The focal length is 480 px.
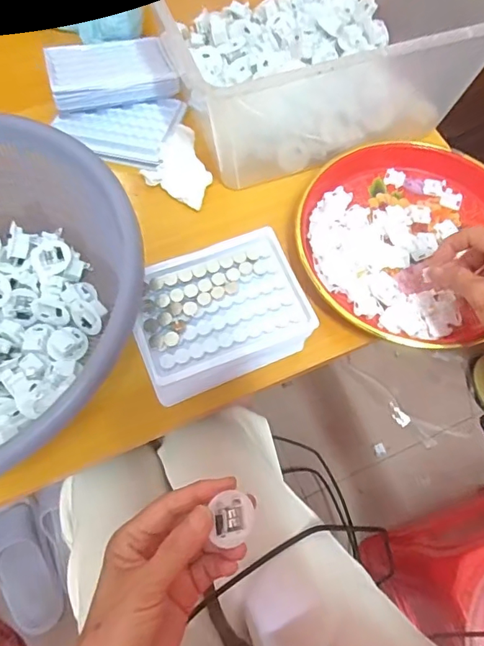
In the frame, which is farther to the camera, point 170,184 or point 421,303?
point 170,184

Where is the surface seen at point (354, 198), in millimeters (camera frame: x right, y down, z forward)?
(113, -125, 487)

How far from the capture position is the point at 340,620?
1.256 ft

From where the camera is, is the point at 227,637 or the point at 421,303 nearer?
the point at 421,303

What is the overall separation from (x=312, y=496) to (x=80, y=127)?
0.670 m

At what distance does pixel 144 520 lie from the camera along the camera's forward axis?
29.7 centimetres

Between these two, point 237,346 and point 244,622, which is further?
point 244,622

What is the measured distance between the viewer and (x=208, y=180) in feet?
1.612

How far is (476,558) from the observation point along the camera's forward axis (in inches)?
22.49

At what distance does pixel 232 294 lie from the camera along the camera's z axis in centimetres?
37.8

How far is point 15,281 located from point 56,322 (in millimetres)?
49

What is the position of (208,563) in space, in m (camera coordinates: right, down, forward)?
(-0.022, 0.156, 0.313)

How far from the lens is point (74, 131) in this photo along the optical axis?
0.504m

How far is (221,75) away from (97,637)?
1.667 feet

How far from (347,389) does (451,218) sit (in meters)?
0.502

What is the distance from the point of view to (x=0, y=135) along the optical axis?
1.226 feet

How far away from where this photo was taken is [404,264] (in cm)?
45.5

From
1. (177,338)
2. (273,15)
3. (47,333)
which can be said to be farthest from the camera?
(273,15)

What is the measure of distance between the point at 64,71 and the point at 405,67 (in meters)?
0.351

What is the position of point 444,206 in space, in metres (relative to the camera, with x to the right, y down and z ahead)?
(0.205, -0.118, 0.490)

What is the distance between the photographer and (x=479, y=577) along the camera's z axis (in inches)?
21.92

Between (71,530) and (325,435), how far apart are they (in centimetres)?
53.9

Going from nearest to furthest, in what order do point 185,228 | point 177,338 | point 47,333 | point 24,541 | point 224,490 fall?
1. point 224,490
2. point 177,338
3. point 47,333
4. point 185,228
5. point 24,541
